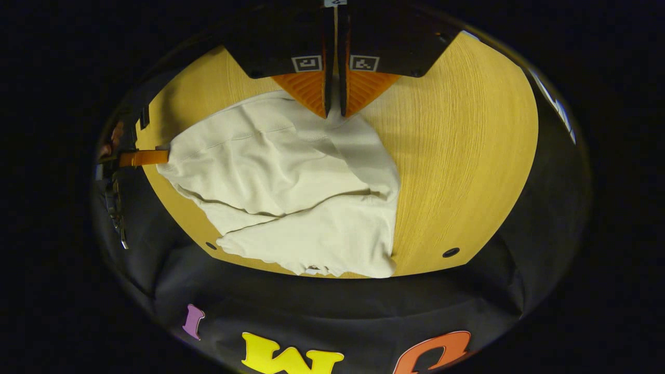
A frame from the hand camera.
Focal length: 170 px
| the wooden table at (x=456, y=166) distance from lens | 17.0 cm |
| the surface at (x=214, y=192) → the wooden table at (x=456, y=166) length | 36.9 cm |
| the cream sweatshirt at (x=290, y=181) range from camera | 19.6 cm |
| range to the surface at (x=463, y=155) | 16.0 cm |
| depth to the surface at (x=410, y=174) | 18.5 cm |
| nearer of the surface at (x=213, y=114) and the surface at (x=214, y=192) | the surface at (x=213, y=114) |
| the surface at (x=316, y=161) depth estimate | 18.0 cm |
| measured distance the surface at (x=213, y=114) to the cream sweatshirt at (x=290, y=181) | 14.4 cm |
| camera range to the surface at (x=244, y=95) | 14.2 cm |
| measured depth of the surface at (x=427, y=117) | 14.2 cm |
